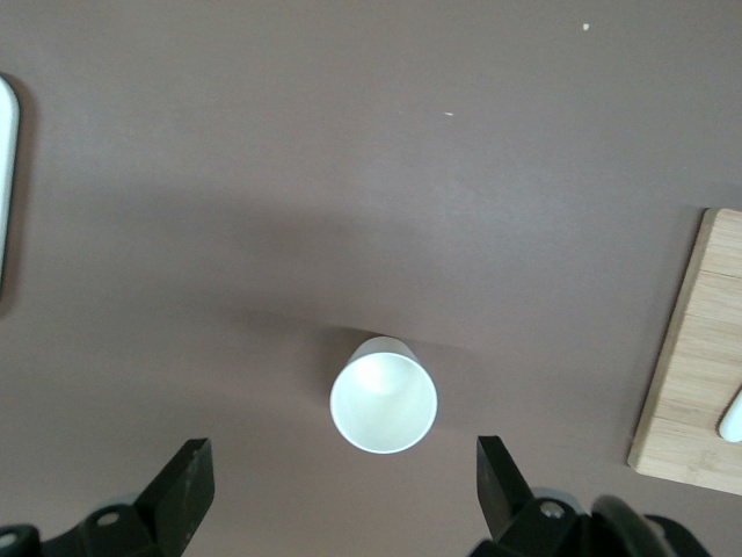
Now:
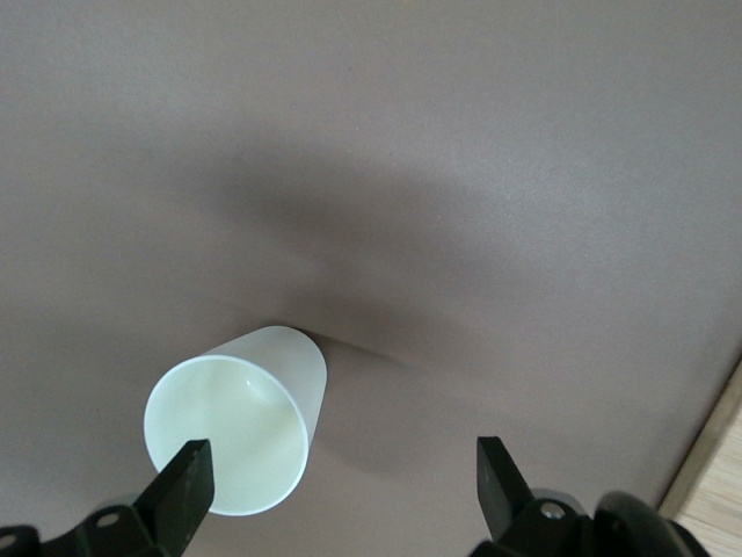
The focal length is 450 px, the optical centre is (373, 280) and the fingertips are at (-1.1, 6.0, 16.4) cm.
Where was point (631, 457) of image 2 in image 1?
[617, 387]
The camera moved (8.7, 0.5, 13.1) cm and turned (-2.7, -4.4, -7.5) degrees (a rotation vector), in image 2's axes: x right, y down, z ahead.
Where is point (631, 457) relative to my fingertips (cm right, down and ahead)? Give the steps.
In image 1: (617, 387)
Lens distortion: small
Corrected for the turn = (617, 387) rotated by (2.7, 4.4, 7.5) degrees = (645, 403)
Shift in y = 403 − 457 = -54 px
Pixels from centre = 403 − 280 = 123 px
Depth = (focal length × move down − pixels from centre × move ahead) / shift = (450 × 0.5 − 123 × 13.1) / (-54) = (225 − 1611.3) / (-54) = -1386.3 / (-54) = 25.7 cm
Right of the camera ≈ 14.9 cm
Down from the camera ≈ 10.2 cm
From the fingertips = (right, down, depth) − fingertips = (14.9, 10.2, 25.7) − (-1.1, 6.0, 16.4) = (16.0, 4.2, 9.3) cm
Would closing now pinch that exact spot? no
